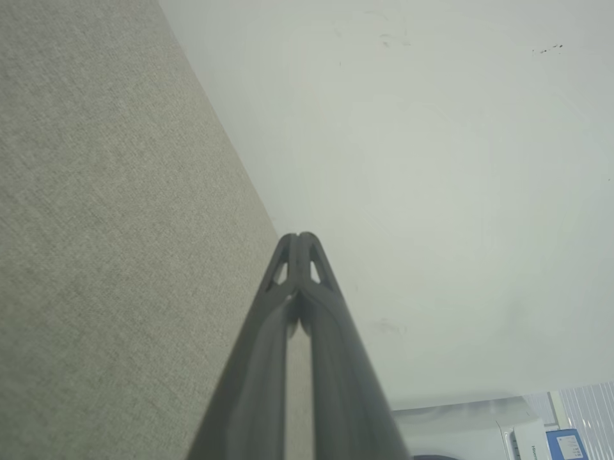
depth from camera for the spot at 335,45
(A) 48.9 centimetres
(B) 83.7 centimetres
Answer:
A
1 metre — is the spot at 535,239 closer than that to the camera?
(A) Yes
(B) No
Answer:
A
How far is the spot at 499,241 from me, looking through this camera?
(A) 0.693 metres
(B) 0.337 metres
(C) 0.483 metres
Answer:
A
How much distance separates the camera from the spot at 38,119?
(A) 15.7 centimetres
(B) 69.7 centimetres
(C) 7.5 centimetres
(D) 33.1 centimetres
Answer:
A
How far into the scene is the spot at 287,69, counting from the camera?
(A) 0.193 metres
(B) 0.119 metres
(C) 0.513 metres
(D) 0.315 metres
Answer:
C
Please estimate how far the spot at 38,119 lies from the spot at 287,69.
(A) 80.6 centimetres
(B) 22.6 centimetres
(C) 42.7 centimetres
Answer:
C
